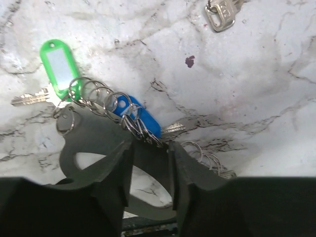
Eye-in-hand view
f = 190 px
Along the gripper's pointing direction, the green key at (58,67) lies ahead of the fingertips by 4.6 cm.
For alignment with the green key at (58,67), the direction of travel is left.
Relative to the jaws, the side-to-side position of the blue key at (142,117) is 0.8 cm left.
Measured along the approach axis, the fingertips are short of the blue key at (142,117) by 2.5 cm.
